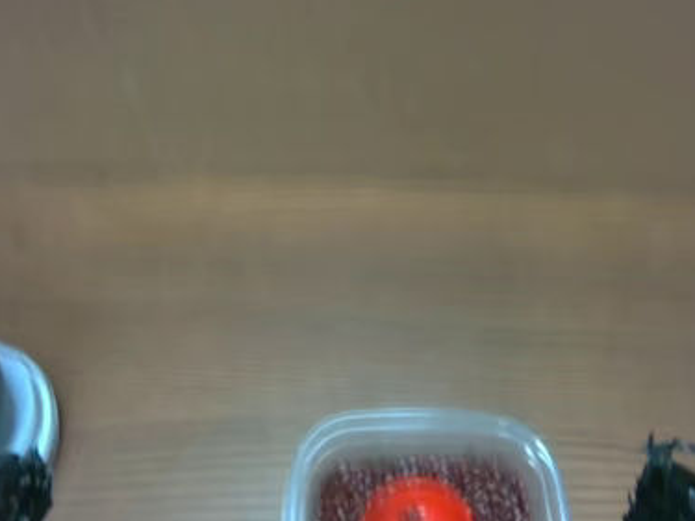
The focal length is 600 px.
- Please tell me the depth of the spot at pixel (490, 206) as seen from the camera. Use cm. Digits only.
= 57
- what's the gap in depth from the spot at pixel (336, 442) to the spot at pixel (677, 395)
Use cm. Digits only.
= 8
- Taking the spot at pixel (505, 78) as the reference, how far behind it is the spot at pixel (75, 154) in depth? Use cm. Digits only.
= 10
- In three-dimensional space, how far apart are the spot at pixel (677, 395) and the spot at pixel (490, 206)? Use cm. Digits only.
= 22
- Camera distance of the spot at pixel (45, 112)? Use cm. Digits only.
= 55
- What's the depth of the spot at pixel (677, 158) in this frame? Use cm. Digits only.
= 56
